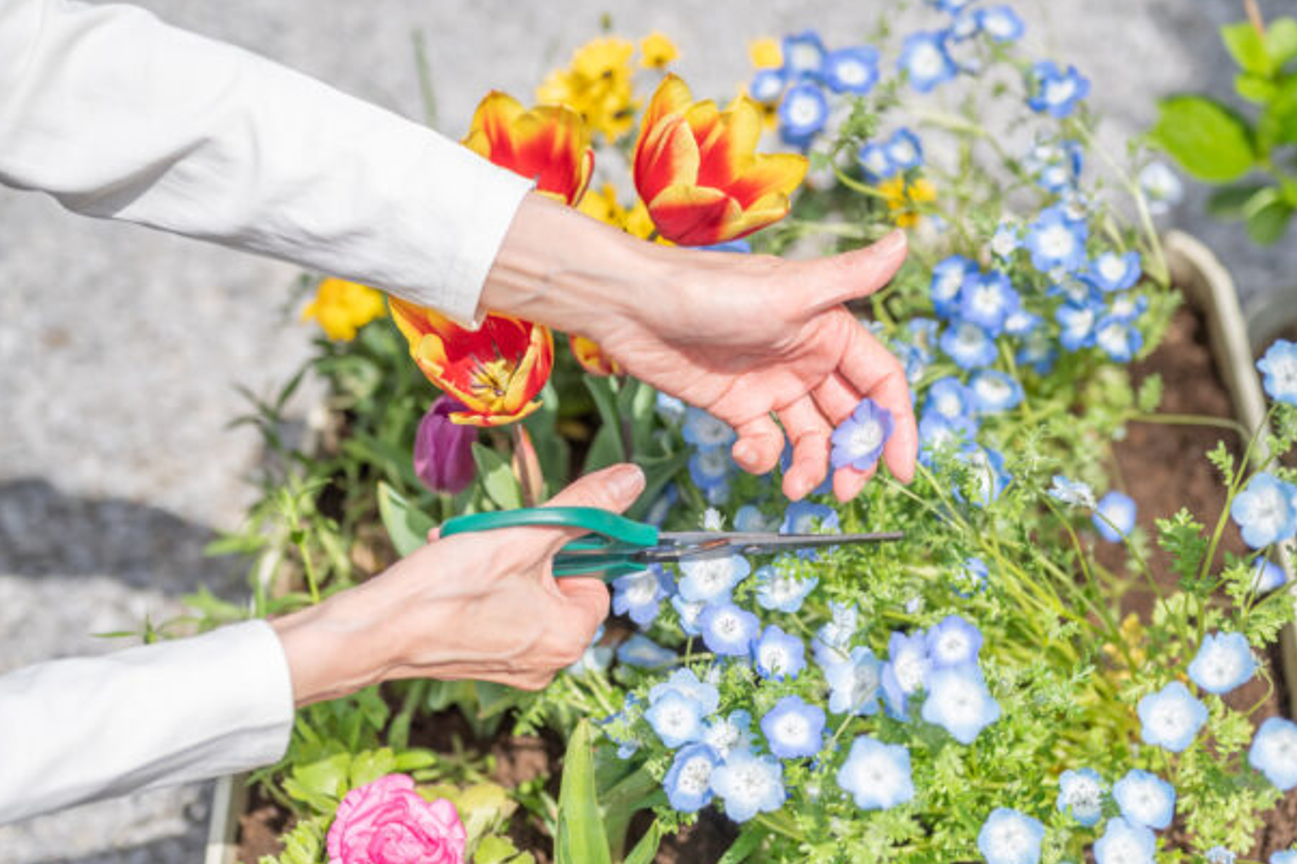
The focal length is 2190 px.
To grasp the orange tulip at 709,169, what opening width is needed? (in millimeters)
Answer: roughly 64 mm
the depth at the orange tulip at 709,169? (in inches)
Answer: roughly 32.6 in
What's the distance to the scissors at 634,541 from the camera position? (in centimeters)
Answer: roughly 81.9 cm
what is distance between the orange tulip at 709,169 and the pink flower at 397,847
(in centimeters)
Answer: roughly 28.8 cm
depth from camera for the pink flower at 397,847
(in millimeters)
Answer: roughly 846 mm
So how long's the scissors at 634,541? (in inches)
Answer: roughly 6.9 in
